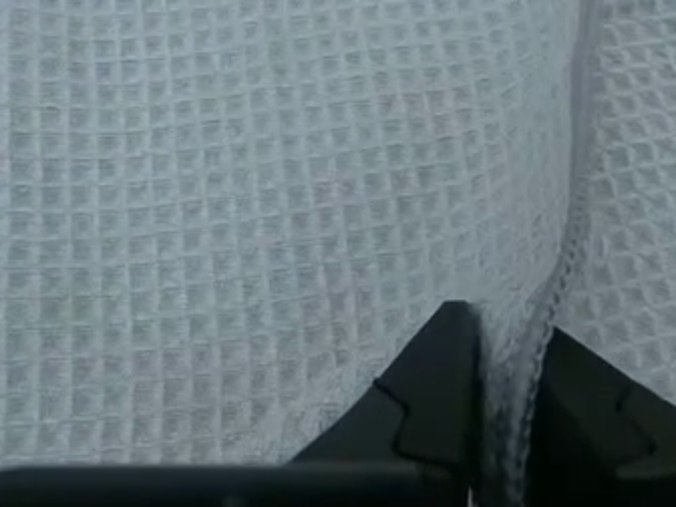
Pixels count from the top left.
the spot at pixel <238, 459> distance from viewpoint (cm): 15.6
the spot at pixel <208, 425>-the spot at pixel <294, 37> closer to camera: spot at pixel <208, 425>
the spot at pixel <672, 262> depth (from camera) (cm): 15.4
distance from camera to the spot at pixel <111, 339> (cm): 16.4
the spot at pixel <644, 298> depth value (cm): 15.3
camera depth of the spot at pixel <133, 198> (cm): 17.4
